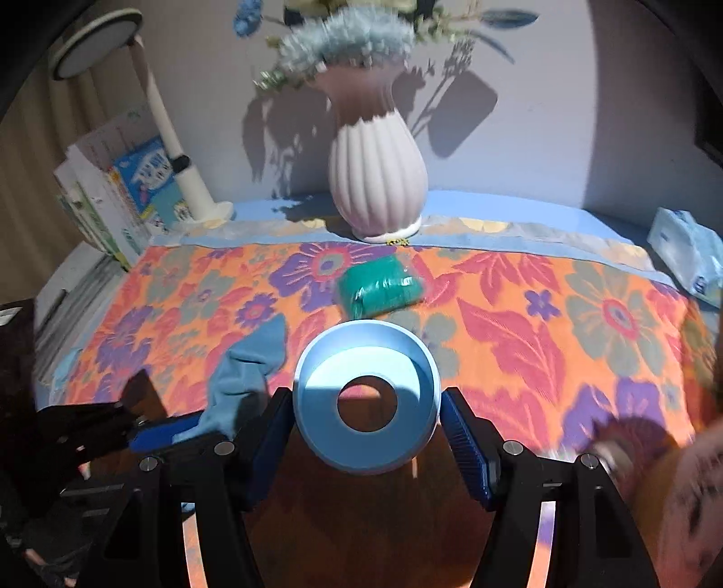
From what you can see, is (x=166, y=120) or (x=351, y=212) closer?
(x=351, y=212)

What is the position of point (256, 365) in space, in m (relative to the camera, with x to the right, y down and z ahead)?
(-0.075, 0.031, 0.181)

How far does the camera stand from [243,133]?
0.35 metres

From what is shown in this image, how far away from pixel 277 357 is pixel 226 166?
423 millimetres

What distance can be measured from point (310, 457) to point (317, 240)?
0.22 m

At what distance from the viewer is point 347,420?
149 millimetres

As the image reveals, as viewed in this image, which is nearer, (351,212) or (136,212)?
(351,212)

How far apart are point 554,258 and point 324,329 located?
0.20 meters

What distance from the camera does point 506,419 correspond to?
5.12 inches

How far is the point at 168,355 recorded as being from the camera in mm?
214

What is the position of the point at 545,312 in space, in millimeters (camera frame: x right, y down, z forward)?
(127, -6, 167)

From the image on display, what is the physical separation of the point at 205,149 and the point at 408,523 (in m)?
0.59

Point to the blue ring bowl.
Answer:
(367, 402)

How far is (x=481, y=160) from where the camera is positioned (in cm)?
28.1

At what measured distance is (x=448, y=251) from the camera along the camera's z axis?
0.23m

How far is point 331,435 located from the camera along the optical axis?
0.368 feet

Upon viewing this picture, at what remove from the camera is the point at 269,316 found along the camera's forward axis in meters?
0.22
